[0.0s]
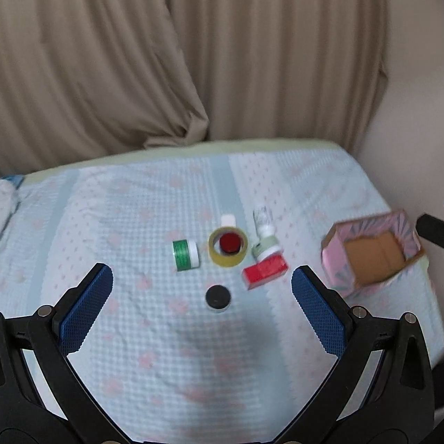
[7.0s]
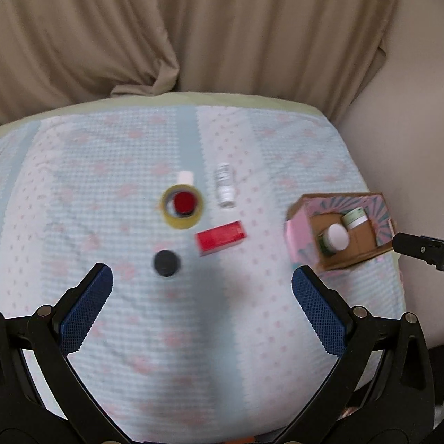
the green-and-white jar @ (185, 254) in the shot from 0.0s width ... 6 centimeters
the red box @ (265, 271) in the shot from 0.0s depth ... 45 centimeters
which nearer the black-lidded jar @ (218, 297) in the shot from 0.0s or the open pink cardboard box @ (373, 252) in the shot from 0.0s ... The black-lidded jar
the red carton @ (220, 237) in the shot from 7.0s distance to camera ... 44 centimeters
